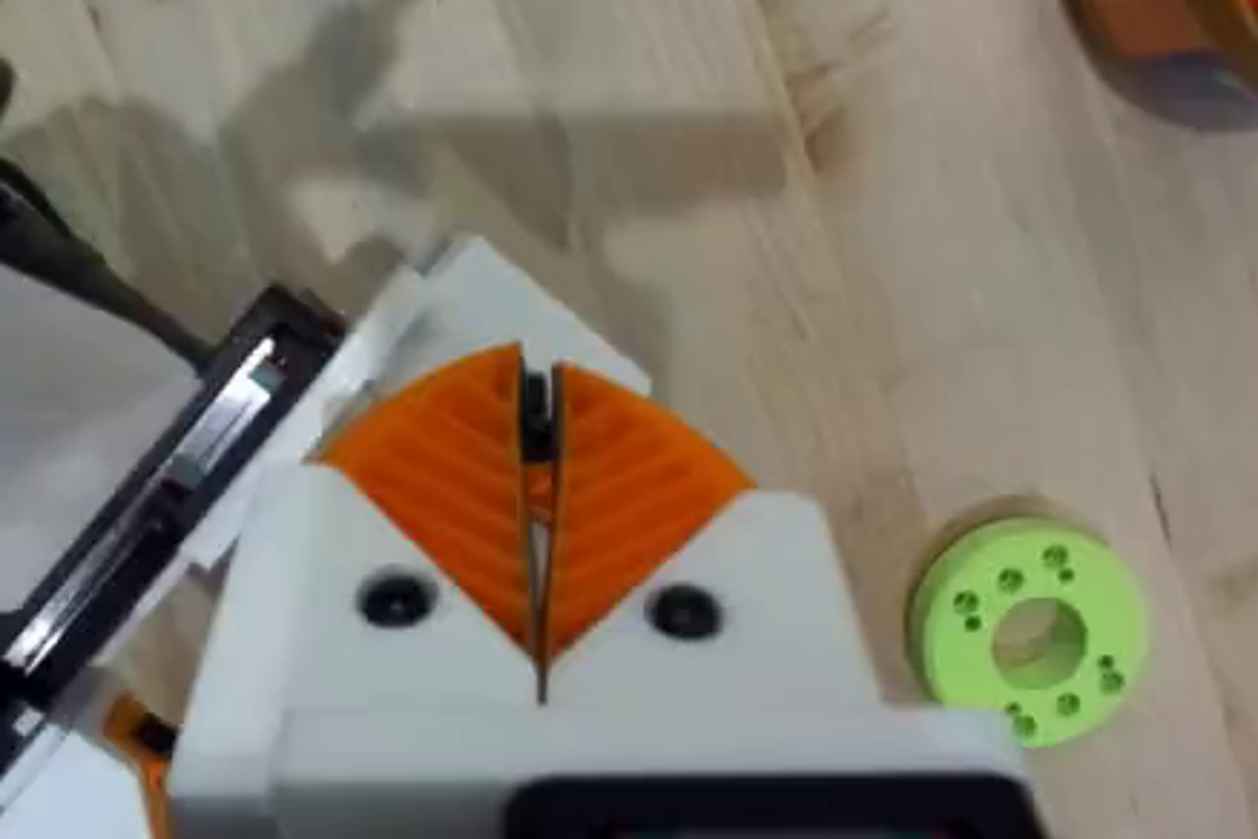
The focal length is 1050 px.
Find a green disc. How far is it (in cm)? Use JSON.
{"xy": [1026, 610], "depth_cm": 42.0}
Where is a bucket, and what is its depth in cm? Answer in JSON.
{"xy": [1190, 58], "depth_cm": 33.5}
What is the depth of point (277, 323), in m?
0.204
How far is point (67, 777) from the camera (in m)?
0.221
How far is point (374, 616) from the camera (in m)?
0.130
